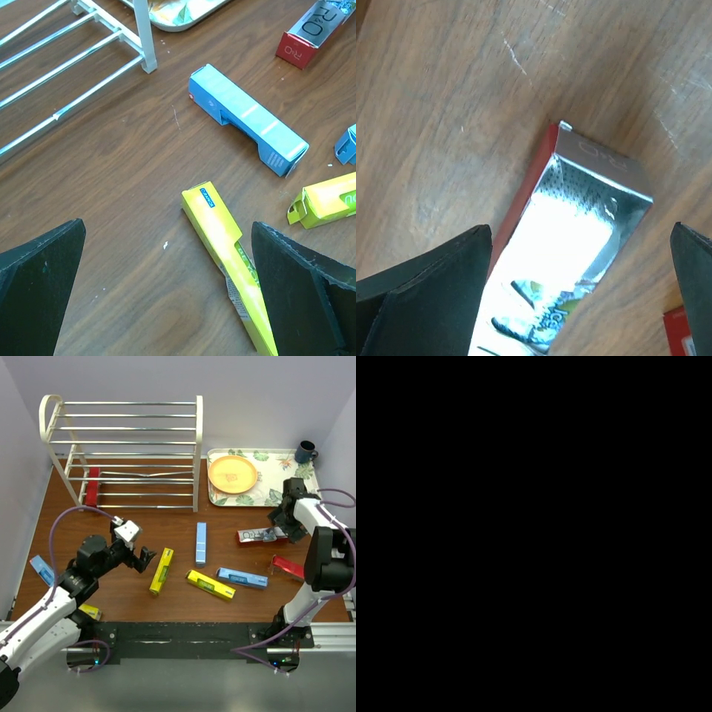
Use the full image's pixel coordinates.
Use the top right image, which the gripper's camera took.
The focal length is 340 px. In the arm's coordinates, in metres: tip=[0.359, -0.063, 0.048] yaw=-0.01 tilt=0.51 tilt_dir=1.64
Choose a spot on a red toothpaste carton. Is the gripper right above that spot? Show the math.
Red toothpaste carton: at (585, 195)
Spot straight below the gripper: (580, 232)
Offset right in the image: about 0.003 m
Offset up in the image: about 0.021 m
Image right, in the arm's axes = (cos(yaw), sin(yaw)) = (cos(-0.01), sin(-0.01)) = (1.000, -0.010)
Image up, in the arm's axes = (-sin(yaw), cos(yaw)) = (0.010, 1.000)
Move = offset right * image right + offset up * image up = 0.003 * (1.000, -0.010) + 0.021 * (0.010, 1.000) = (0.003, 0.021) m
New position = tip + move = (0.359, -0.063) + (0.003, 0.021) = (0.362, -0.042) m
Distance to move = sqrt(0.003^2 + 0.021^2) = 0.021 m
Lined up (within 0.02 m)? 0.021 >= 0.02, so no
